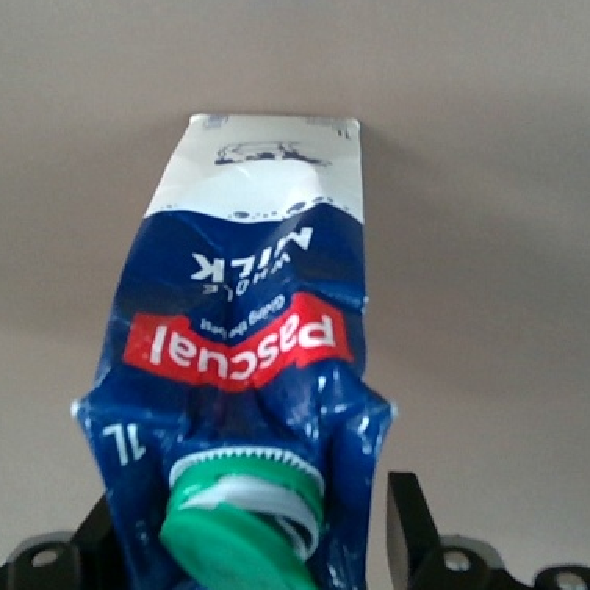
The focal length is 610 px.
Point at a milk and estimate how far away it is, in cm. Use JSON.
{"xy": [248, 326], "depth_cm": 13.2}
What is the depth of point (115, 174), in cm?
28.5
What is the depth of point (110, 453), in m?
0.106
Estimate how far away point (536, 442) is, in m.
0.350
